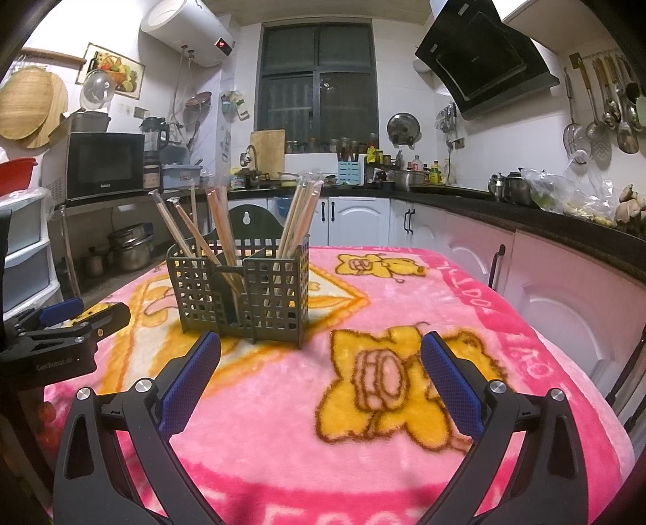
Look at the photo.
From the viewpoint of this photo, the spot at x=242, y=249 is 33.4 centimetres away.
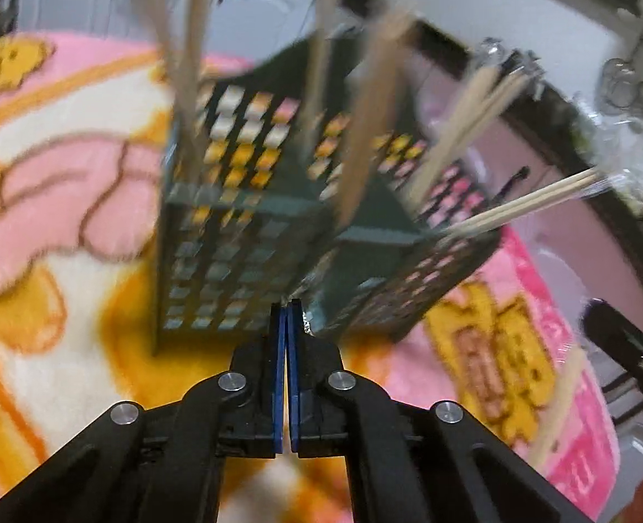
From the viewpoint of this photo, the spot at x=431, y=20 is 127.5 centimetres away.
